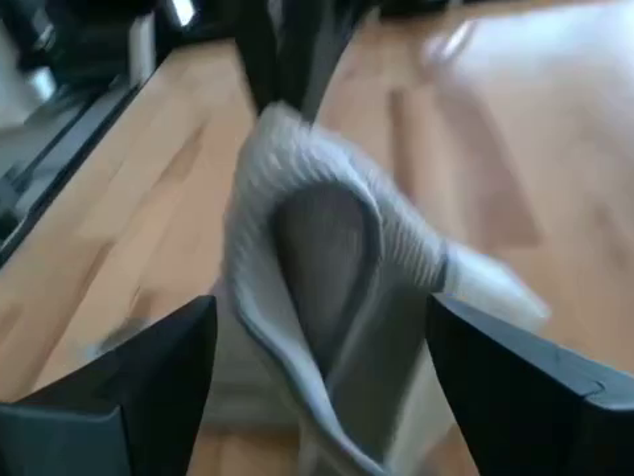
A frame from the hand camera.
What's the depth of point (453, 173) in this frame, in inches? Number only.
13.3

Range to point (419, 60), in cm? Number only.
49.6

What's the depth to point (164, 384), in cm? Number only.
7.0

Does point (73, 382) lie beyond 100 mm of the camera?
No

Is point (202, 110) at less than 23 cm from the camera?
No

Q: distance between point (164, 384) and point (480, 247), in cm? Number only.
24.7

